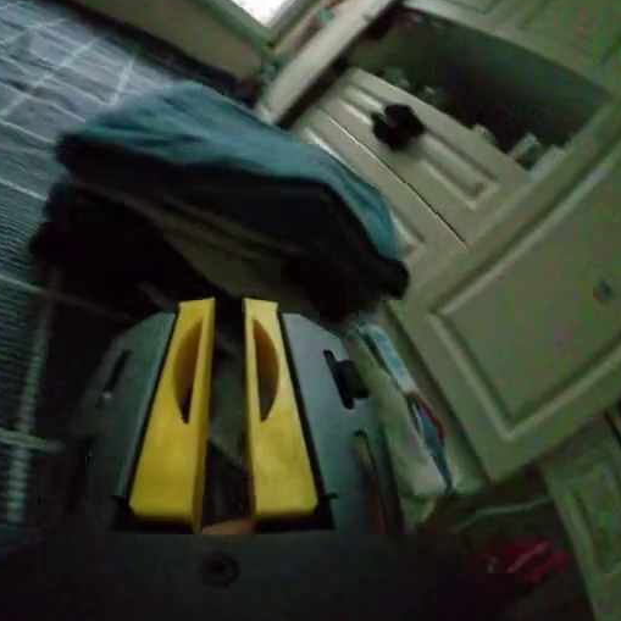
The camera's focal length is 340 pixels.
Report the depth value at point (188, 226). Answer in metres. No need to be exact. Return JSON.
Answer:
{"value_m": 0.31}
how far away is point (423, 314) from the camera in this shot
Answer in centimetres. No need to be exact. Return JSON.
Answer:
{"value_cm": 100}
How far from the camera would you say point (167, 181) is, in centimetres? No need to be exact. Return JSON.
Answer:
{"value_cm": 27}
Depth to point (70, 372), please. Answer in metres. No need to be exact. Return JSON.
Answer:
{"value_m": 0.30}
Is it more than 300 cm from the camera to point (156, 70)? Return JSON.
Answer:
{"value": false}
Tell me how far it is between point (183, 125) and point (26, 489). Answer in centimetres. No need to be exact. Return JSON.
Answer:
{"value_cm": 37}
